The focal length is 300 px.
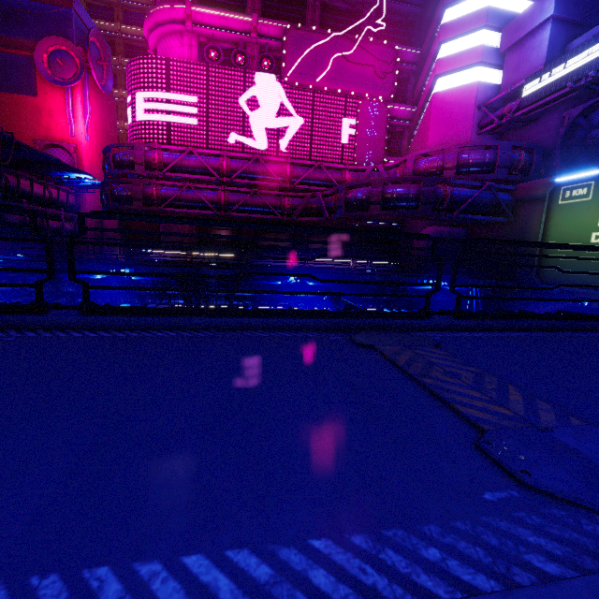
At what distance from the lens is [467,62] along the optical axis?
23.3 metres

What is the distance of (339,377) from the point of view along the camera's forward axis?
261 cm

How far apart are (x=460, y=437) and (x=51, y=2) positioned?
45.3m

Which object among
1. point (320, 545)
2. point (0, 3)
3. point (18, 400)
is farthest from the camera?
point (0, 3)

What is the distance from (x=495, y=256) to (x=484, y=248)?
48.4 inches

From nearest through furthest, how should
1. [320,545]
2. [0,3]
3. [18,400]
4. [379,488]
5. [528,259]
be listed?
[320,545], [379,488], [18,400], [528,259], [0,3]

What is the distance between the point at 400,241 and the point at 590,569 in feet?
101

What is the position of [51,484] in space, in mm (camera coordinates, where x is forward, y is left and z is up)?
(1313, 1086, -811)

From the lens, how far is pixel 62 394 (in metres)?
2.08

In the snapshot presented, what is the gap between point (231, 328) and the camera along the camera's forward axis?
3.94 metres

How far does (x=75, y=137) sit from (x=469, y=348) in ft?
131

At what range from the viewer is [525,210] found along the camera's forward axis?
60.1 feet

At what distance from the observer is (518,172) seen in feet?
63.0

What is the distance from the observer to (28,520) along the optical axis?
1139mm

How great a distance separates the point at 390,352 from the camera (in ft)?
10.8

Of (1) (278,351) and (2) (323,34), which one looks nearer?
(1) (278,351)

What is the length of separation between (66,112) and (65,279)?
24960mm

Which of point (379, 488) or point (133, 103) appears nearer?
point (379, 488)

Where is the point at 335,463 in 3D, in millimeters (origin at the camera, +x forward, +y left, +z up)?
(1537, -185, -843)

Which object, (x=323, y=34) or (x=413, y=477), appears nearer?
(x=413, y=477)

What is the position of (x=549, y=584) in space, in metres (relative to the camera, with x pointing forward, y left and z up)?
(0.87, -0.73, -0.83)

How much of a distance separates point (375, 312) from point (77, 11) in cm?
4409

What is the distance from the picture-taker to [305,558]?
3.46 ft
